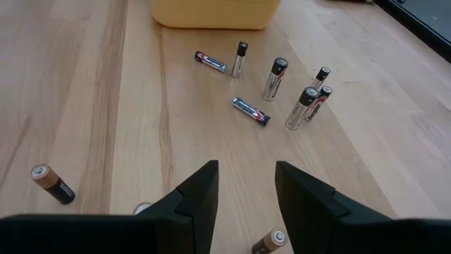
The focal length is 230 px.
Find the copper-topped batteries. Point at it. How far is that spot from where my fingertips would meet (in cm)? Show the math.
Where the fingertips would meet: at (249, 167), depth ≈ 10.9 cm
Copper-topped batteries: at (53, 184), depth ≈ 13.7 cm
Ahead = object depth - fingertip depth = 13.7 - 10.9 = 2.8 cm
Right of the fingertips ≈ -11.7 cm
Down from the fingertips ≈ 1.6 cm
Total distance = sqrt(ahead^2 + right^2 + down^2) = sqrt(2.8^2 + (-11.7)^2 + 1.6^2) = 12.1 cm
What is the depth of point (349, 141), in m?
0.242
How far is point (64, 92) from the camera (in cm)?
22.0
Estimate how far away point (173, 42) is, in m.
0.299
